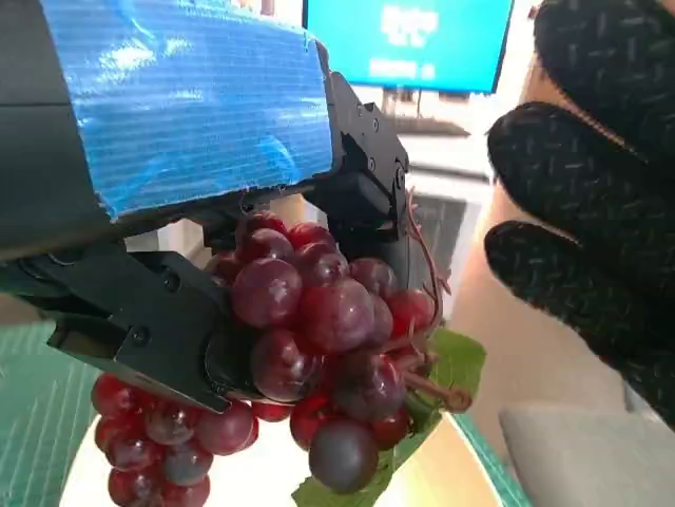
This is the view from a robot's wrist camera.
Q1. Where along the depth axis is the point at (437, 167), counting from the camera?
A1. about 1.27 metres

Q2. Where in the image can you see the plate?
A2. (254, 476)

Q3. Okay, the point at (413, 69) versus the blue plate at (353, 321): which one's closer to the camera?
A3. no blue plate in this image

